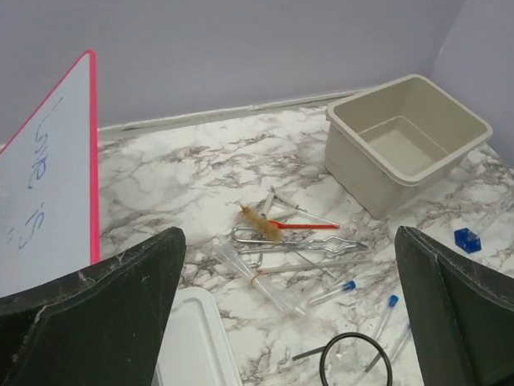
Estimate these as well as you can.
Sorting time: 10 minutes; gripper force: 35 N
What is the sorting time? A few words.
10 minutes
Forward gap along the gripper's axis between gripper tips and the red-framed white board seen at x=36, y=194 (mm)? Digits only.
181
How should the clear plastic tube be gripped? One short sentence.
Grip it gently around the middle so it isn't crushed.
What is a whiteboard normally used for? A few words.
Writing and erasing notes
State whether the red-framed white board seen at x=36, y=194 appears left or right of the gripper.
left
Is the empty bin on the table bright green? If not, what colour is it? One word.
Beige
